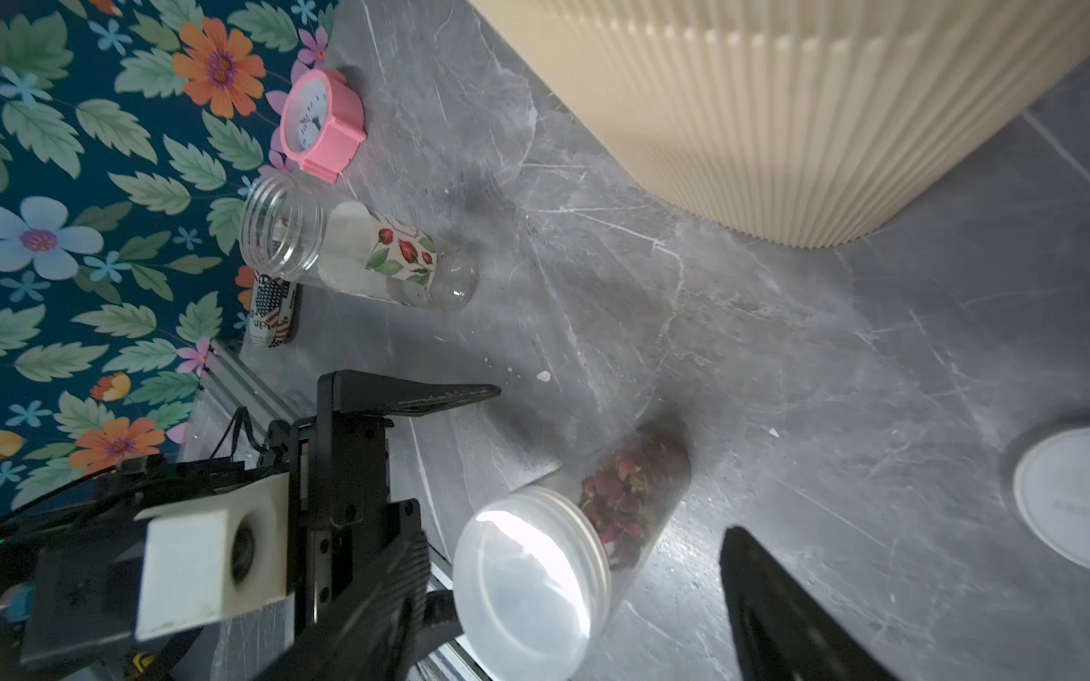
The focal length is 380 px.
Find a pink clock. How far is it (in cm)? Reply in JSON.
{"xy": [323, 133], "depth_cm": 44.7}
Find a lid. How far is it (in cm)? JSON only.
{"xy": [531, 566], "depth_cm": 12.9}
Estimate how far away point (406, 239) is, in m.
0.301
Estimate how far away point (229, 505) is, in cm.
12.8
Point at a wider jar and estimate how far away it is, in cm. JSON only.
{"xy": [319, 239], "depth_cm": 25.0}
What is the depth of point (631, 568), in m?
0.159
